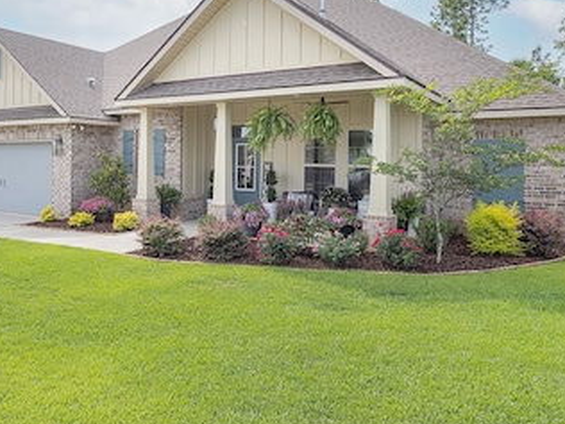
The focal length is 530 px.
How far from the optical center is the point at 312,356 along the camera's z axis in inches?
198

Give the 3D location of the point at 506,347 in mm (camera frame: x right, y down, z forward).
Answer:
(2017, 1229, 5418)

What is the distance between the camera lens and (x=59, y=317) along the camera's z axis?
5.81m

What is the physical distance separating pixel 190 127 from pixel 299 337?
10.3 meters

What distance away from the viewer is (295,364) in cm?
484

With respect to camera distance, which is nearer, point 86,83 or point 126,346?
point 126,346

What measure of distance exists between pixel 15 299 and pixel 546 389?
5.64 metres

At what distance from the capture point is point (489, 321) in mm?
6219

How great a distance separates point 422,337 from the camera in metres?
5.62

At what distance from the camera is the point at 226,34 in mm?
12105

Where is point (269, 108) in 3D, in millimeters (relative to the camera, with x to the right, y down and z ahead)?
(-342, -2311, 11774)

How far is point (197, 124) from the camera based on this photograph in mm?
15007

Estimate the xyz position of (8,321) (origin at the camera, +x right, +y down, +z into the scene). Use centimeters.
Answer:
(-303, 120, 562)

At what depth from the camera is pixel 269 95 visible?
11.0 m

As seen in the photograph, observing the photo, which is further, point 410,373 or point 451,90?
point 451,90

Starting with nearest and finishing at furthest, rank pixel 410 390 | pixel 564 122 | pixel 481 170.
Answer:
pixel 410 390 < pixel 481 170 < pixel 564 122

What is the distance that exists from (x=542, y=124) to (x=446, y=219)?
8.68 ft

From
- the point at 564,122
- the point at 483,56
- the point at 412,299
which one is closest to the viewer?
the point at 412,299

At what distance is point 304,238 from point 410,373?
476cm

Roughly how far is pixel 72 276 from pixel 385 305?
4391 mm

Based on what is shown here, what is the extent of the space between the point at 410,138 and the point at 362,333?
7.15m

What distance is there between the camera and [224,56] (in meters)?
12.2

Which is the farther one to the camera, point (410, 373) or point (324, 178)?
point (324, 178)
